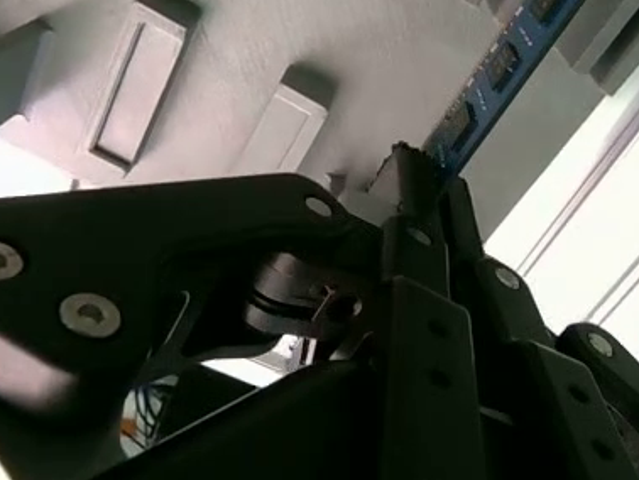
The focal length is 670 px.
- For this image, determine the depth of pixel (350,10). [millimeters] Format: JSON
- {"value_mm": 201}
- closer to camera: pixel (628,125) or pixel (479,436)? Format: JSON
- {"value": "pixel (479,436)"}
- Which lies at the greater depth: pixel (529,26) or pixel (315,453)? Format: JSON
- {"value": "pixel (529,26)"}
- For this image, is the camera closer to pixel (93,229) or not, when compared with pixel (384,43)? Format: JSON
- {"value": true}
